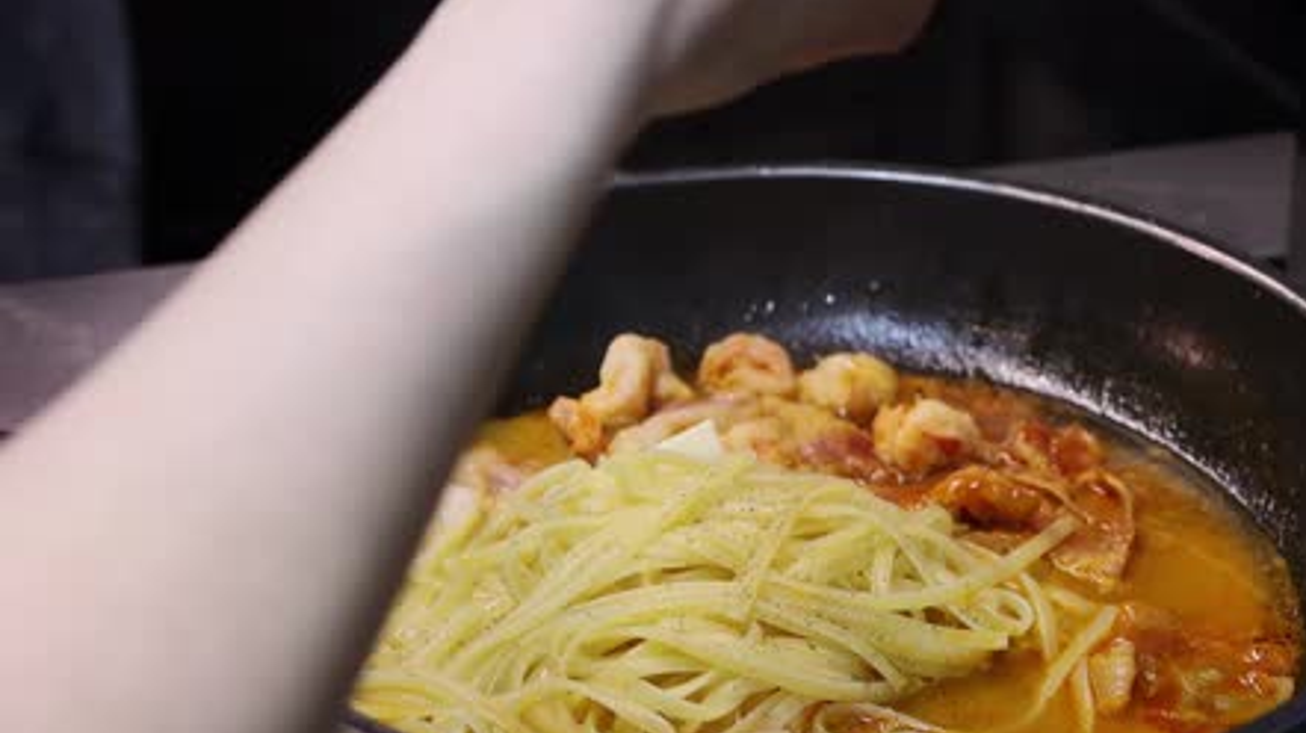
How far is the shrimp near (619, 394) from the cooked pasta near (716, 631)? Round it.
Just about 0.12 m.
